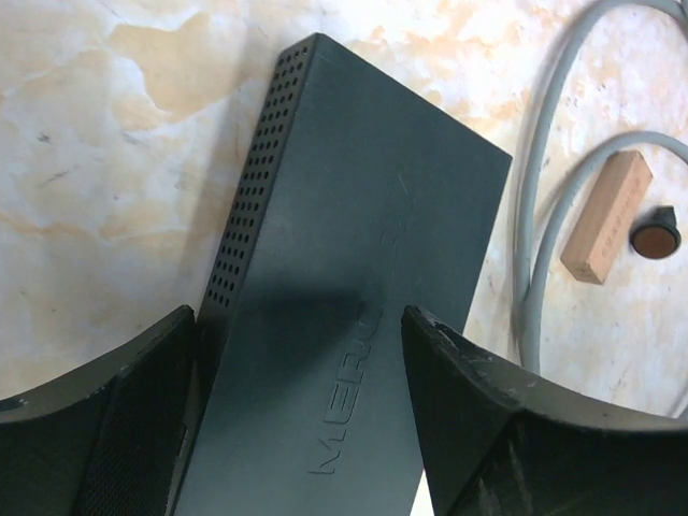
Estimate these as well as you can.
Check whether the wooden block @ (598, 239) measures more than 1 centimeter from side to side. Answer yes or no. yes
